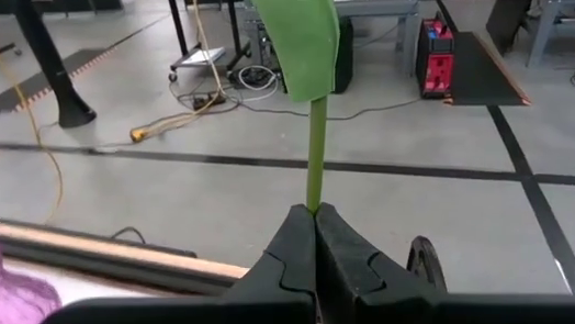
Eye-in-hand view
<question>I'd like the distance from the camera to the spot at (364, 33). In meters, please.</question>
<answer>3.184 m</answer>
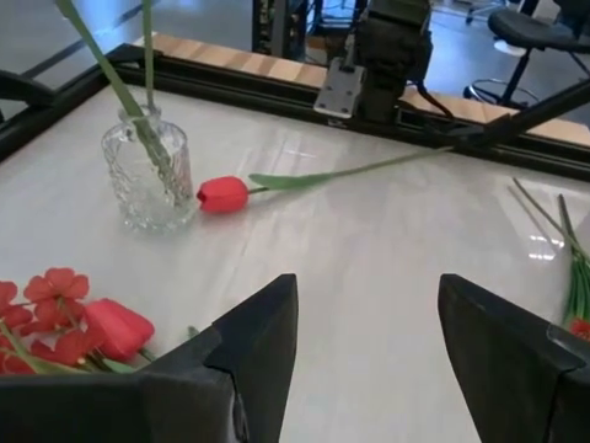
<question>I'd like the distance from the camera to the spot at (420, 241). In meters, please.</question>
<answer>0.390 m</answer>
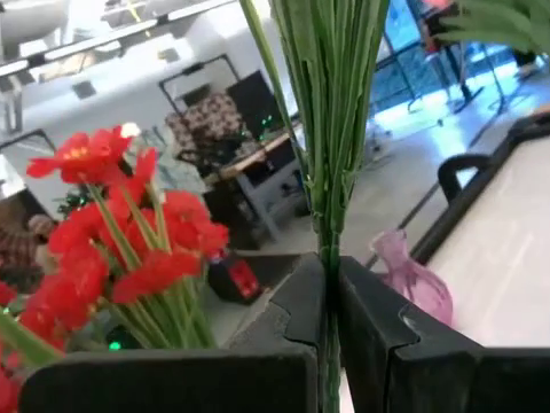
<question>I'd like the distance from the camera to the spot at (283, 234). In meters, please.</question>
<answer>3.667 m</answer>
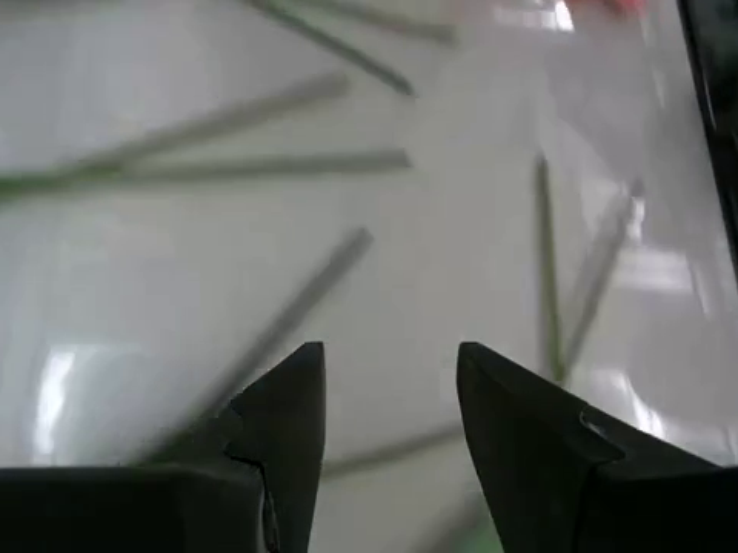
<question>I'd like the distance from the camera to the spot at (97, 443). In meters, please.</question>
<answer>0.183 m</answer>
